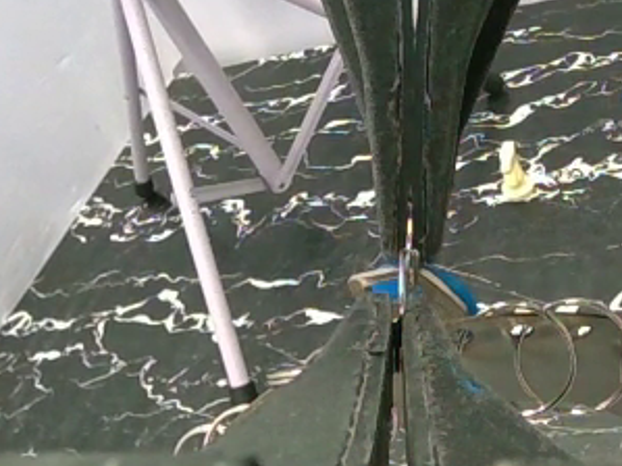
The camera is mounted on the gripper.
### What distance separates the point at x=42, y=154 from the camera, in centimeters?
85.7

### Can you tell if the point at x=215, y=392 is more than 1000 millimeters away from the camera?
No

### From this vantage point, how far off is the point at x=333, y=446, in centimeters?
8.2

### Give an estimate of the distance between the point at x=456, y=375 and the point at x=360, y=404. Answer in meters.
0.014

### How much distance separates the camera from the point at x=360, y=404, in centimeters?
9.6

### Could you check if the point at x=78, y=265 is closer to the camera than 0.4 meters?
No

